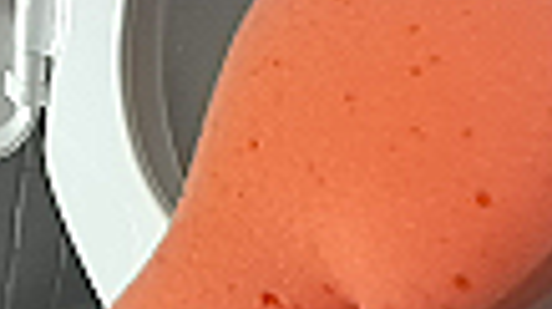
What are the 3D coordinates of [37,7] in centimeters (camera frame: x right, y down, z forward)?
(-15.6, -9.7, 29.6)

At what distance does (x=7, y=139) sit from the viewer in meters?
0.332

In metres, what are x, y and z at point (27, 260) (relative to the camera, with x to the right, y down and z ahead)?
(-0.419, 0.180, 0.780)

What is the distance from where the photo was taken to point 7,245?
2.433ft

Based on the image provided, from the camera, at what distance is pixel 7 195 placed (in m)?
0.694

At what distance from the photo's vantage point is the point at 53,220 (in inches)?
30.16

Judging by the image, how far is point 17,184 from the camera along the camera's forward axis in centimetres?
69.7

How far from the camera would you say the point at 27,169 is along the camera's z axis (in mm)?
692

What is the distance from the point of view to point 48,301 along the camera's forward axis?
0.855 meters

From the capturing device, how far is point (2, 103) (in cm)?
33.0

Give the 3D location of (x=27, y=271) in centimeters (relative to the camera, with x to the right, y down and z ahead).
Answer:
(-42.5, 20.0, 79.2)

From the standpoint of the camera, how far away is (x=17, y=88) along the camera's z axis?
1.046 ft
